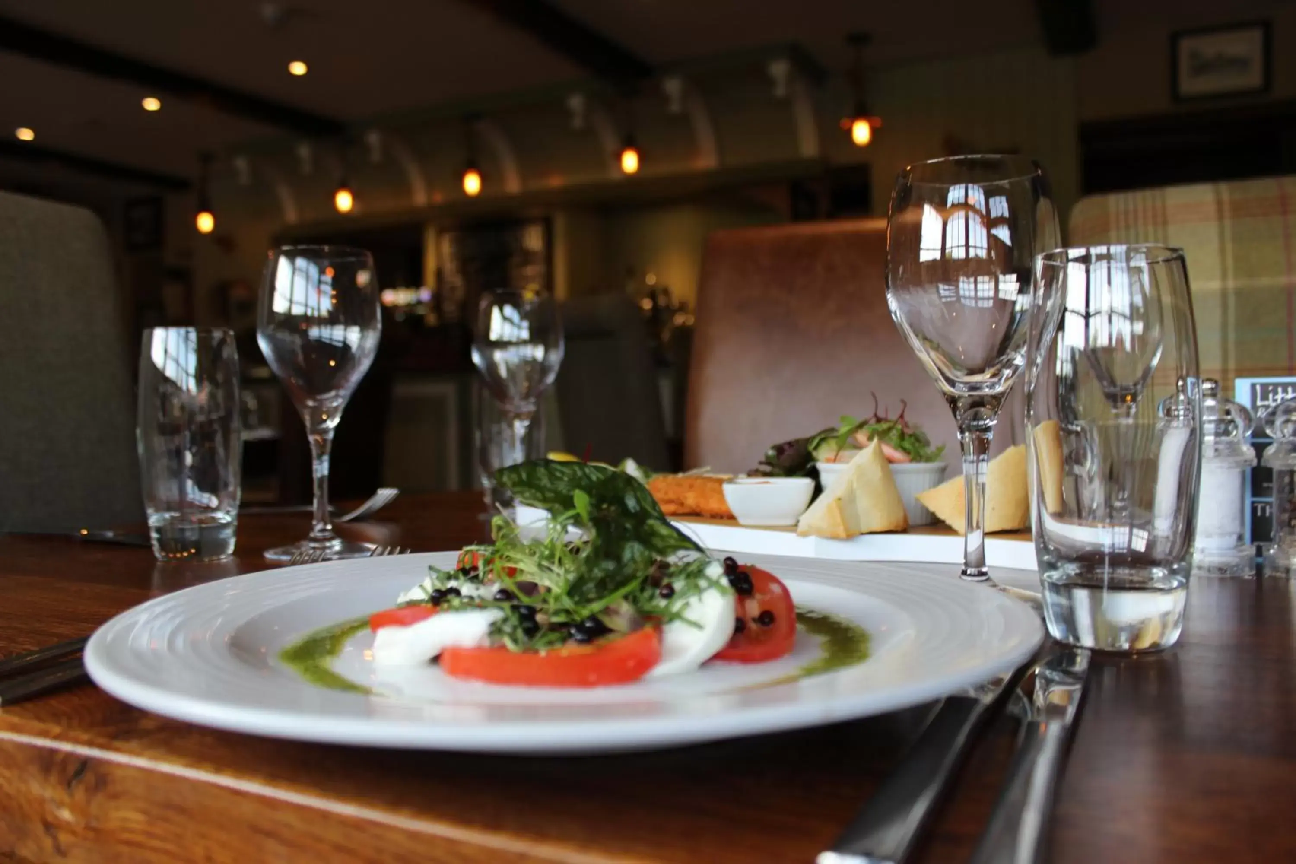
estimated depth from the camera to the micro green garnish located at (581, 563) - 0.505 meters
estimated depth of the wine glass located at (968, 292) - 0.618 meters
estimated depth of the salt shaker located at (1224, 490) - 0.735 meters
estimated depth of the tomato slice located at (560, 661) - 0.463 meters
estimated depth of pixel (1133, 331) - 0.550 meters
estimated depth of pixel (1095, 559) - 0.550 meters
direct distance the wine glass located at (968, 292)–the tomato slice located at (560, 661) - 0.247 meters
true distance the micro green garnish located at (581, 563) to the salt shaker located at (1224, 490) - 0.368 meters
